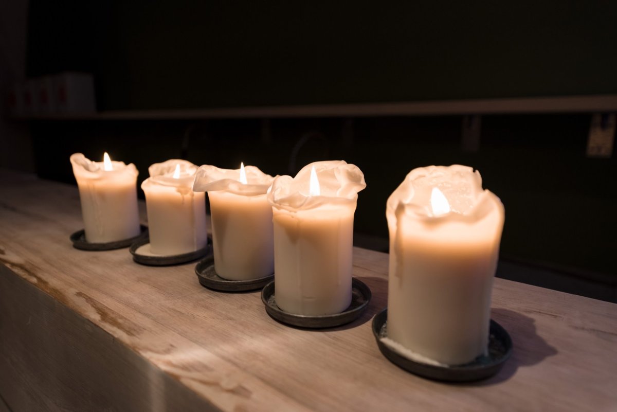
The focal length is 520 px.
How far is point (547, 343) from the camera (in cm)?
39.5
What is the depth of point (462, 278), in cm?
34.5
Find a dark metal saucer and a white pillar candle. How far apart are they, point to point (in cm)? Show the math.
Dark metal saucer: pixel (454, 371), depth: about 34.4 cm
White pillar candle: pixel (441, 265), depth: about 34.4 cm
Difference in the image plane: about 7.1 cm
Depth difference = 34.4 - 34.4 = 0.0 cm
Straight-line distance = sqrt(difference in the image plane^2 + depth difference^2) = sqrt(7.1^2 + 0.0^2) = 7.1 cm
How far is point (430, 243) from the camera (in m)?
0.344
